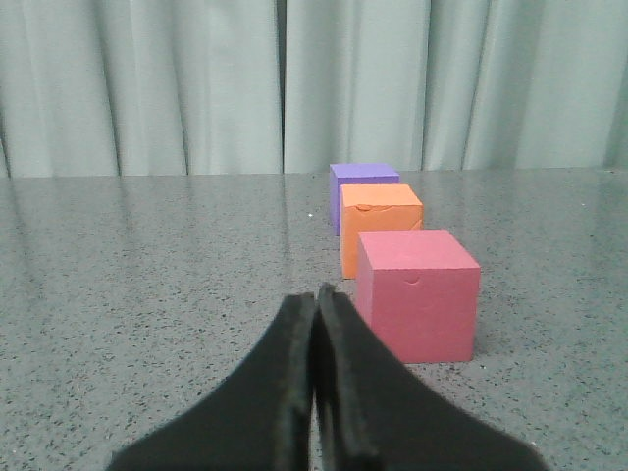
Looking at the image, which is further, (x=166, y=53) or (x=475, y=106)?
(x=475, y=106)

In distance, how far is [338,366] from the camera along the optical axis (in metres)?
0.084

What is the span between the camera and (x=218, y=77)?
2.221ft

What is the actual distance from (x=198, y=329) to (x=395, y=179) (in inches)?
9.37

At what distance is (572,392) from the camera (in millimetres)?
254

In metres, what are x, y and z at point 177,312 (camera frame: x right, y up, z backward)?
(-0.096, -0.069, -0.335)

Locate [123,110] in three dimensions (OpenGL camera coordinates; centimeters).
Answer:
(-27.1, 14.6, -68.4)

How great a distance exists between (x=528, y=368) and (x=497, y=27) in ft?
1.795

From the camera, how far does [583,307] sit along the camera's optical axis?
1.108 feet

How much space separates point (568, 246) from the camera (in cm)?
44.4

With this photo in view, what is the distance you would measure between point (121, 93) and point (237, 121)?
16.4cm

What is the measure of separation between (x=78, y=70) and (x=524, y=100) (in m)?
0.633

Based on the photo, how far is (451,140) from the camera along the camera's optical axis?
72.9cm

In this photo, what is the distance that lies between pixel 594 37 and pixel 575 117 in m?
0.113

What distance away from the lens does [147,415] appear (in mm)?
240

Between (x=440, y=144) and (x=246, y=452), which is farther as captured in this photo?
(x=440, y=144)

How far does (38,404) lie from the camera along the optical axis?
24.8 centimetres

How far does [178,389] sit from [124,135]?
1.717 ft

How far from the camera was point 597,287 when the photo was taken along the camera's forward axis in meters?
0.367

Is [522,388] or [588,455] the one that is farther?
[522,388]

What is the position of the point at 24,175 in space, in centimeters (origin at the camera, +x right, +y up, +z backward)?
(-42.3, 5.6, -70.5)

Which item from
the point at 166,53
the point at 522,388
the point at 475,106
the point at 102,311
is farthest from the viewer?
the point at 475,106

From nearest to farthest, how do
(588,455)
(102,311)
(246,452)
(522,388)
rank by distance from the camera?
(246,452)
(588,455)
(522,388)
(102,311)
